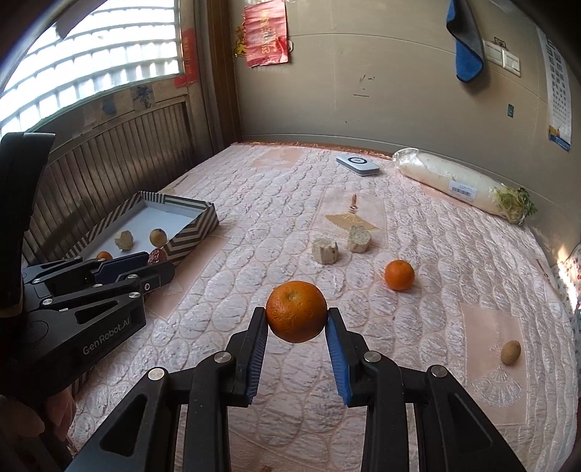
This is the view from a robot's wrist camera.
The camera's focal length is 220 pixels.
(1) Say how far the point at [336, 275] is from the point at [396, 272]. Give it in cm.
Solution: 6.4 centimetres.
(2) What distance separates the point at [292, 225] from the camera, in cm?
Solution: 30.0 centimetres.
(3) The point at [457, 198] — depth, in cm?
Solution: 34.3 centimetres.
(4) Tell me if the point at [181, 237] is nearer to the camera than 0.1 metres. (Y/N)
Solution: N.
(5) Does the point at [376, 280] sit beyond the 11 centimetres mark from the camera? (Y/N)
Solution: Y.
